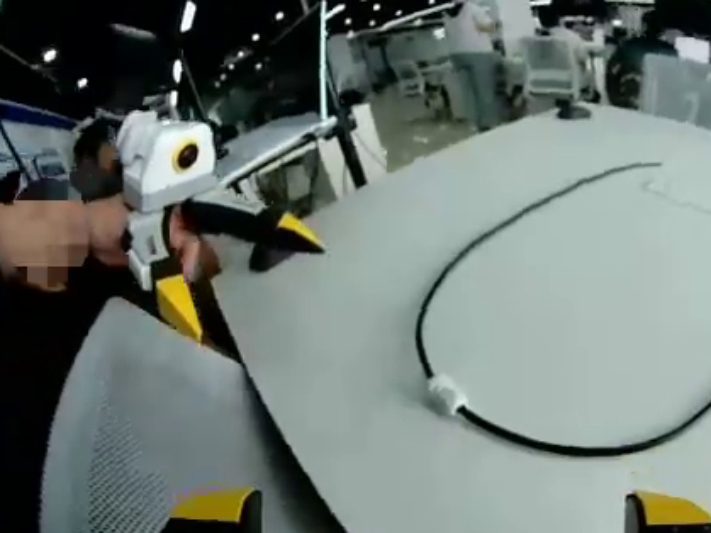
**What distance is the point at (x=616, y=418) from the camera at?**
roughly 17.9 cm

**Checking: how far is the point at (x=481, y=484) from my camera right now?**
roughly 18.5 cm

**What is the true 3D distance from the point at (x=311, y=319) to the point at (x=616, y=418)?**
roughly 33.2 cm

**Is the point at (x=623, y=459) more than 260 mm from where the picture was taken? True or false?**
false

